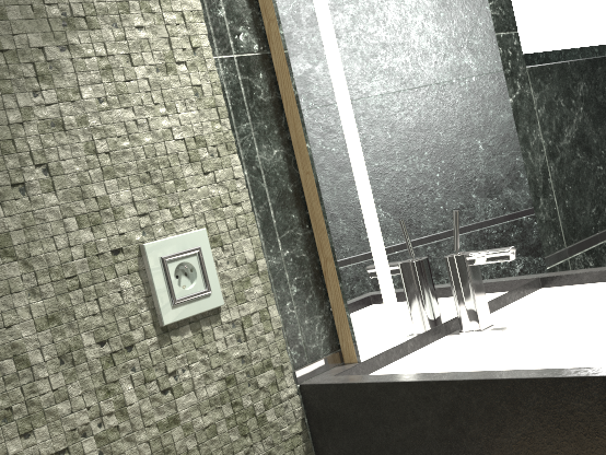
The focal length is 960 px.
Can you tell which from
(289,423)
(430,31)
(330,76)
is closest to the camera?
(289,423)

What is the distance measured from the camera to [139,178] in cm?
150

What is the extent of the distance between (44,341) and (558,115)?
1.52m

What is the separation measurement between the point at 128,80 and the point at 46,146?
182 millimetres

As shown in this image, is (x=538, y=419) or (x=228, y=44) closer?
(x=538, y=419)

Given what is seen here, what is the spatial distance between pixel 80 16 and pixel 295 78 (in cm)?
39

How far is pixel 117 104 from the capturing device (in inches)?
58.9

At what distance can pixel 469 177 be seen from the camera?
2.03 metres

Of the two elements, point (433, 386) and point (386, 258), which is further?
point (386, 258)

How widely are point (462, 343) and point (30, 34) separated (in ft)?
3.05

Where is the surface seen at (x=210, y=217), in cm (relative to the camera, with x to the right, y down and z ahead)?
(-15, -2, 159)

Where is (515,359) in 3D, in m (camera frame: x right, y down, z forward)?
(0.42, 0.26, 1.85)

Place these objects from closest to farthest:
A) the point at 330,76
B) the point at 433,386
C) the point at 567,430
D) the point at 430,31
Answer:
the point at 567,430, the point at 433,386, the point at 330,76, the point at 430,31

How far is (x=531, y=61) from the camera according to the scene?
2694 millimetres

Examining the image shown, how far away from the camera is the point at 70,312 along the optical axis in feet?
4.58

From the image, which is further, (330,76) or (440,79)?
(440,79)

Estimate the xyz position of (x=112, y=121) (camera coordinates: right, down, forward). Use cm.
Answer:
(-28, -16, 148)

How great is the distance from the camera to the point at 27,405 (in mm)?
1337

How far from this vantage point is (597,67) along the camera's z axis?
2.59 meters

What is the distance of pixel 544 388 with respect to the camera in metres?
1.32

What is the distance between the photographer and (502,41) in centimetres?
227

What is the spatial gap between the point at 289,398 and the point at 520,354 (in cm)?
50

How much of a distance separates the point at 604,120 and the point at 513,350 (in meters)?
1.00
